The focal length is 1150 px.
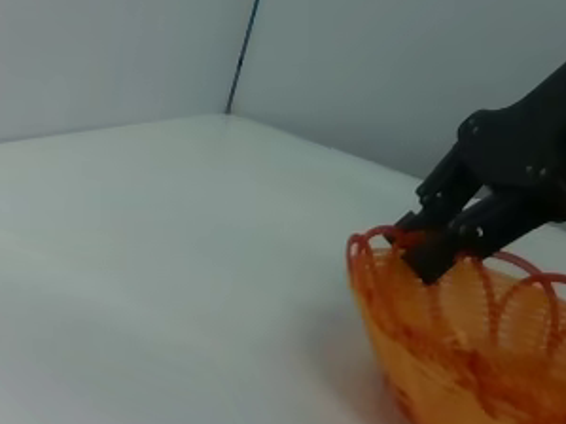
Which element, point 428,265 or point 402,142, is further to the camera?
point 402,142

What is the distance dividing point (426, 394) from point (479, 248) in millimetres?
97

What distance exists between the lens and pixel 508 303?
51.1 centimetres

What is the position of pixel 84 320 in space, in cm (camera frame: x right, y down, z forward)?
(-7.9, 4.4, 45.7)

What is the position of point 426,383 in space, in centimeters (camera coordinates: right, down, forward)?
(5.0, 6.0, 40.7)

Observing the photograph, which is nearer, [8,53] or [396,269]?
[396,269]

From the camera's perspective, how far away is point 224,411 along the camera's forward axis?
0.416 meters

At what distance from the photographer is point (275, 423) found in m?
0.419

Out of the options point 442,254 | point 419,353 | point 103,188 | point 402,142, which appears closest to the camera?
point 419,353

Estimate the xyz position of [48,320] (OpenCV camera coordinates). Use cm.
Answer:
(-9.2, 4.3, 44.8)

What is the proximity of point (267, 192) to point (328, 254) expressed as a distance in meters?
0.103

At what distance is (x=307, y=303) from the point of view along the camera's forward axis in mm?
545

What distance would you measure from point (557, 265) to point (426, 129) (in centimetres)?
18.7

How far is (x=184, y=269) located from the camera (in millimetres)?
542

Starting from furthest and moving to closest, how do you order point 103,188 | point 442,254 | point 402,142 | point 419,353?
1. point 402,142
2. point 103,188
3. point 442,254
4. point 419,353

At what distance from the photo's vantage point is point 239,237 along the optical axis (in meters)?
0.612

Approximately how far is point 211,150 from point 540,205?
344mm

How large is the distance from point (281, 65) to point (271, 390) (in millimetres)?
492

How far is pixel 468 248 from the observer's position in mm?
487

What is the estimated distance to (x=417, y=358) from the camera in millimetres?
413

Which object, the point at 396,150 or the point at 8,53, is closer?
the point at 8,53

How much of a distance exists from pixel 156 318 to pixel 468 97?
1.440 ft

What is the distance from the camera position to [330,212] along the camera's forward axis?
0.702 m
